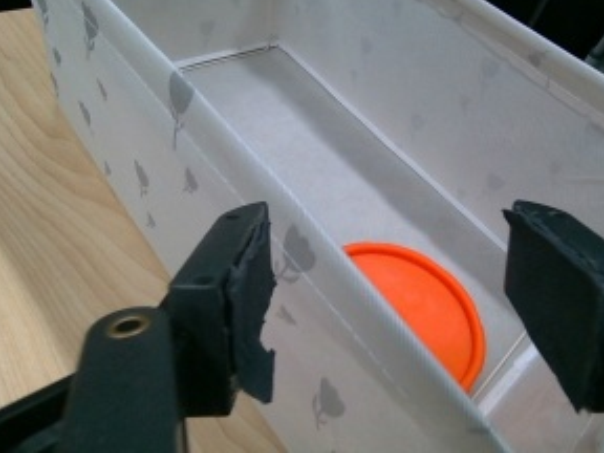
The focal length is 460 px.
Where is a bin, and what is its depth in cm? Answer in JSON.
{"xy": [225, 139], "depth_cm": 19.3}
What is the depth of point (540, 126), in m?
0.38
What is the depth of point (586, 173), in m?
0.37
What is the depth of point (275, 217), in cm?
18.1
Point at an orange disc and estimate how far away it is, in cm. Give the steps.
Location: (422, 298)
Opposite edges: (382, 244), (483, 361)
Size in the image = √((483 − 382)² + (361 − 244)²) = 155 px
True size ≈ 12.0 cm
Depth = focal length × true size ÷ size in the image = 460 × 12.0 ÷ 155 = 35.6 cm
